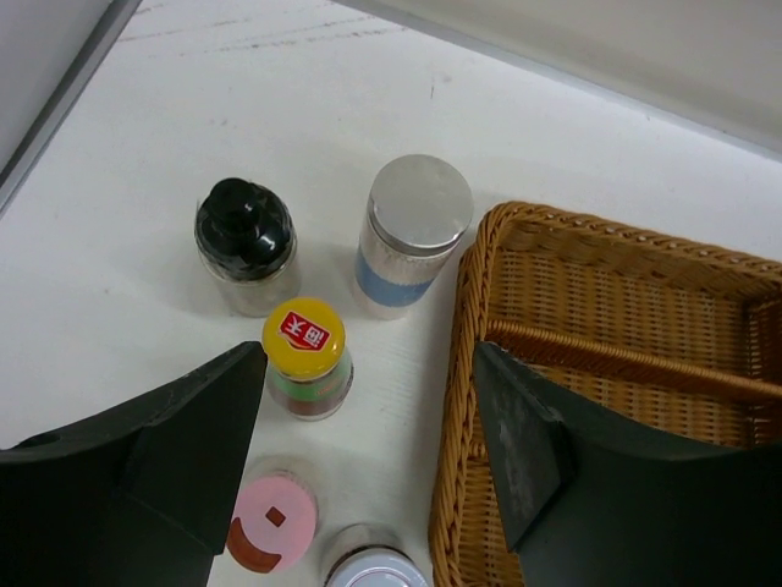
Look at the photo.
**Question:** Looking down the gripper's axis, how far ahead of the tips is the yellow-capped jar at [304, 355]? Use a full sentence.
**Answer:** Measured along the approach axis, the fingertips are short of the yellow-capped jar at [304, 355] by 4 cm.

**Question:** Forward gap along the approach axis between gripper tips and the black-capped jar at [246, 239]? Use a full sentence.
**Answer:** Depth-wise, along the approach, the black-capped jar at [246, 239] lies in front of the fingers by 12 cm.

**Question:** Fingers closer to the wicker tray at [588, 321] or the white-lidded jar at [373, 570]? Use a full sentence.
**Answer:** For the white-lidded jar at [373, 570] versus the wicker tray at [588, 321], the item nearer the tool tip is the white-lidded jar.

**Question:** Horizontally speaking, is the silver-lidded jar at [417, 226] right of the tool tip? Yes or no?
**Answer:** Yes

